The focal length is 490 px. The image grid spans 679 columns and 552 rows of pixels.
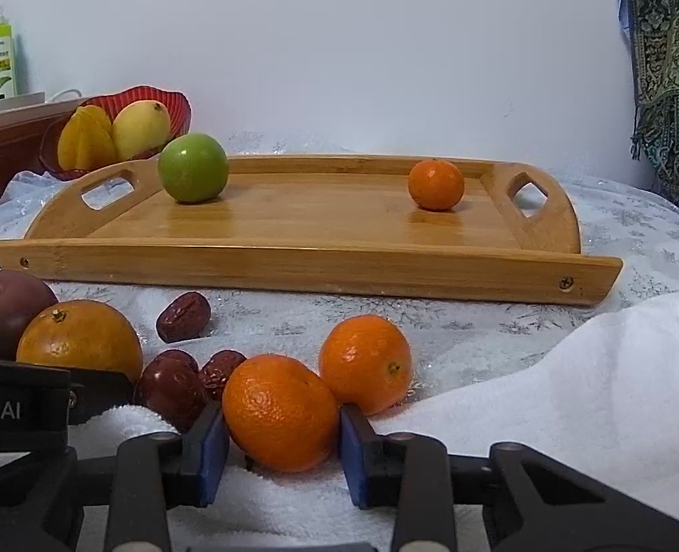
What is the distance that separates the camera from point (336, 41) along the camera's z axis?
73.5 centimetres

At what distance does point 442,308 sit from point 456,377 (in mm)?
56

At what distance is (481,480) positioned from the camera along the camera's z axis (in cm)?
8.9

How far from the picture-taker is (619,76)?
0.68 m

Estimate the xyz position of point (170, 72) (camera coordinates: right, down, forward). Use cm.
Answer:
(-29.1, -36.6, 78.5)

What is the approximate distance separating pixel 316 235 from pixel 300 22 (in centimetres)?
56.8

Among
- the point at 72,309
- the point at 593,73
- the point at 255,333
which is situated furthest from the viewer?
the point at 593,73

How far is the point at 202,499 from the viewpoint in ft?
0.30

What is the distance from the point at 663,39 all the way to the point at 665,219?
1.295 ft

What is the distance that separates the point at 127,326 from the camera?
0.19 meters

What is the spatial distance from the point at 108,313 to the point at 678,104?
72.9 cm

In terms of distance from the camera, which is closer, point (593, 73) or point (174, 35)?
point (593, 73)

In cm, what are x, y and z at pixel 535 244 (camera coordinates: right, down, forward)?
(12.0, -2.0, 28.3)

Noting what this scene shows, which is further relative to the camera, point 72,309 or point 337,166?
point 337,166

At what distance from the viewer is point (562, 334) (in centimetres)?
22.2

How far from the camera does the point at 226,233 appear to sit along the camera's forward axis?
0.32 meters

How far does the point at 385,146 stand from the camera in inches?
31.28

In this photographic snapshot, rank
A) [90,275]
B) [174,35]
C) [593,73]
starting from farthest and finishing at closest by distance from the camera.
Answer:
[174,35] > [593,73] > [90,275]

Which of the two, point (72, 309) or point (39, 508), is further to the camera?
point (72, 309)

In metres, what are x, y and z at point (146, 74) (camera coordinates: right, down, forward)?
(-0.341, -0.371, 0.790)

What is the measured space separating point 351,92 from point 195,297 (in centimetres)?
62.6

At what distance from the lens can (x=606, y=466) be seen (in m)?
0.14

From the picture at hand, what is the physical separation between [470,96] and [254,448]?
0.74 meters
